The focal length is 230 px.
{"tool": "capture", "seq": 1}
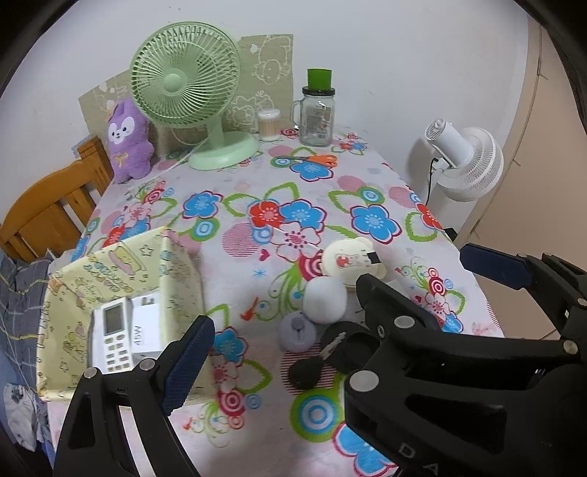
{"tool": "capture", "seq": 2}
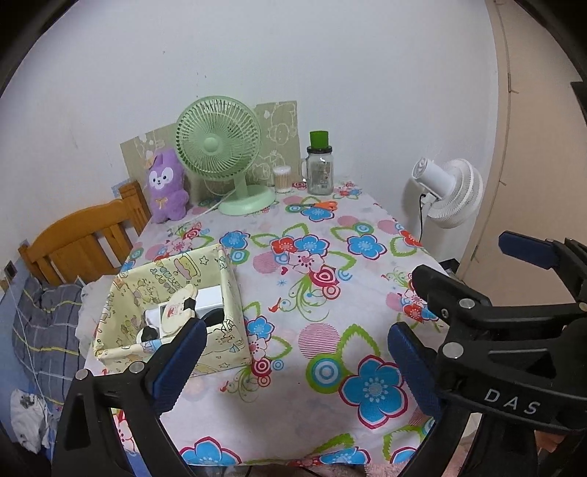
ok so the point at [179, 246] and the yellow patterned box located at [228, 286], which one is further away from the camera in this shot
The point at [179, 246].
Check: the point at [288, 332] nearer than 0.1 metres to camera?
No.
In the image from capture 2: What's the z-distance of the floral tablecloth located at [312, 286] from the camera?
0.37 metres.
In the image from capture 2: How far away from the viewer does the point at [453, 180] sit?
0.64 metres.
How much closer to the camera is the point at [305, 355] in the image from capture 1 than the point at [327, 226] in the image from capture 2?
0.29 metres.
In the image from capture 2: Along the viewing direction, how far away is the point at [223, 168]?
0.48 metres.
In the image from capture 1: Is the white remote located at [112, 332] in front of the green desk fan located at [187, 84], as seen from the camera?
Yes.
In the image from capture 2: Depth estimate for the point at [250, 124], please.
0.42 metres.
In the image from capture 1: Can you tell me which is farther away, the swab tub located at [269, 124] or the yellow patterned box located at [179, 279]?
The swab tub.
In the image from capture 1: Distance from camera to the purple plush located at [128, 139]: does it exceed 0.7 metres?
No.
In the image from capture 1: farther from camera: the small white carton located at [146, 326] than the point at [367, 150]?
No.
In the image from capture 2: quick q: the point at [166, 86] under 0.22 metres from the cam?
No.
